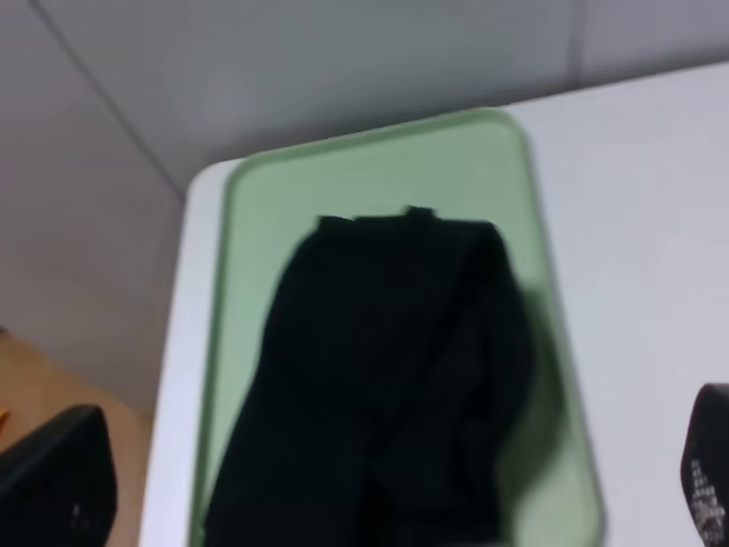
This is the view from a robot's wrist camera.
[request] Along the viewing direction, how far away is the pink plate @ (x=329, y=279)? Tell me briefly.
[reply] I can't answer that: there isn't a pink plate in the photo.
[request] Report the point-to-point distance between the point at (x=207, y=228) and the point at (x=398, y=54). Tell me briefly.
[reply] As the crow flies, the point at (x=207, y=228) to the point at (x=398, y=54) is 21.5 centimeters.
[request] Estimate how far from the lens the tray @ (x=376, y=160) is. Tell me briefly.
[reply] The estimated depth of the tray @ (x=376, y=160) from the camera is 59.1 centimeters.
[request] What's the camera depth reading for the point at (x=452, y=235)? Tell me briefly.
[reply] Along the camera's viewing axis, the point at (x=452, y=235) is 47.2 centimeters out.
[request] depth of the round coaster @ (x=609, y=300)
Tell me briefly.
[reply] I'd need a view that shows the round coaster, and this one doesn't.
